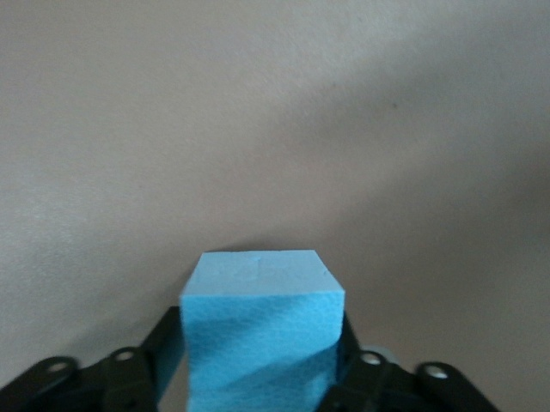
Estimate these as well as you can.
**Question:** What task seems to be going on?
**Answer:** The gripper seems to be holding or grasping a blue block.

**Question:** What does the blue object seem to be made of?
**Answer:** It seems to be made of a soft material such as foam or sponge.

**Question:** depth from camera for point (103, 192)
(Unit: mm)
**Answer:** Point (103, 192) lies at roughly 159 millimeters from the camera.

**Question:** How far do you reckon the blue block at (262, 318) is from point (161, 301) (mm)?
**Answer:** The vector from the blue block at (262, 318) to point (161, 301) has a length of 72 millimeters.

**Question:** Please tell me the depth of the blue block at (262, 318) as seen from the camera. (Unit: mm)
**Answer:** The range from the camera to the blue block at (262, 318) is 122 millimeters.

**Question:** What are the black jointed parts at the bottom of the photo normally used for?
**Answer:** Gripping and holding objects

